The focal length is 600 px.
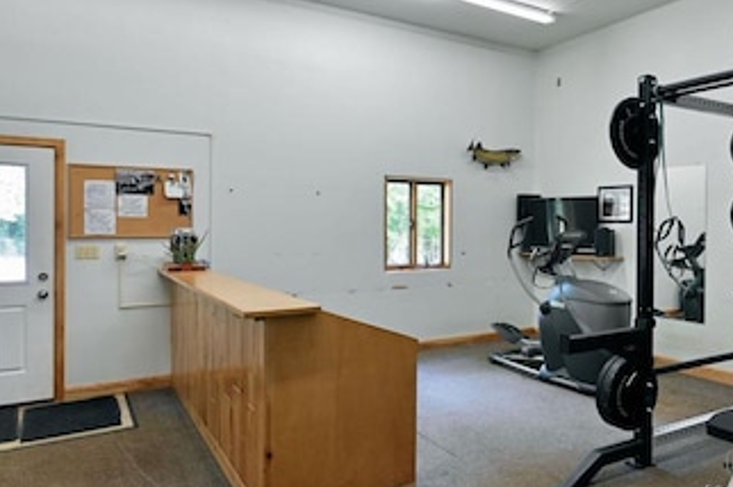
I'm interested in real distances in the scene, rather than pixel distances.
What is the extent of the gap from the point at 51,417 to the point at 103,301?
1.00 meters

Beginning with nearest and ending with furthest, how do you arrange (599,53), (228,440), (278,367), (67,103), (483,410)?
(278,367), (228,440), (483,410), (67,103), (599,53)

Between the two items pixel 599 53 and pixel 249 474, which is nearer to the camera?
pixel 249 474

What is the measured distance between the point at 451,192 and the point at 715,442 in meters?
4.17

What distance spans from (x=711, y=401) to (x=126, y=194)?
17.3 feet

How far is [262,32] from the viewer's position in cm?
610

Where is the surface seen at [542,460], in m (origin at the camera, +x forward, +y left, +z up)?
(3.58, -1.10, -1.34)

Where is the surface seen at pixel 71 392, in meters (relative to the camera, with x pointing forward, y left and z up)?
(5.51, 2.31, -1.21)

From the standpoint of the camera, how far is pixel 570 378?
519 cm

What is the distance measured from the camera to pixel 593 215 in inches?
255

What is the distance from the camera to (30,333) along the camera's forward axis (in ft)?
17.7

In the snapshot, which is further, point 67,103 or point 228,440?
point 67,103

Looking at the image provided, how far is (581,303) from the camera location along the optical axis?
16.7 ft

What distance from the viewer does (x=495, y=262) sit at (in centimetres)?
738

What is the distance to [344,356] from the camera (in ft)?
10.2

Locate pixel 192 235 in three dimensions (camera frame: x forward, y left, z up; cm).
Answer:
(557, 142, 8)

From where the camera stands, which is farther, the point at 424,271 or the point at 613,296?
the point at 424,271

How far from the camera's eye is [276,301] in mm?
3282

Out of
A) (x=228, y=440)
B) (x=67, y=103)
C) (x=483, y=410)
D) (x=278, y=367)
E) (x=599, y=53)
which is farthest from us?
(x=599, y=53)

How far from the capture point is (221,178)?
5.99 metres

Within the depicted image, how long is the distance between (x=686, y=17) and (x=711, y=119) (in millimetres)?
1108

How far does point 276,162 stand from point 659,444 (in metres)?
4.35

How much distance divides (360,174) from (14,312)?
126 inches
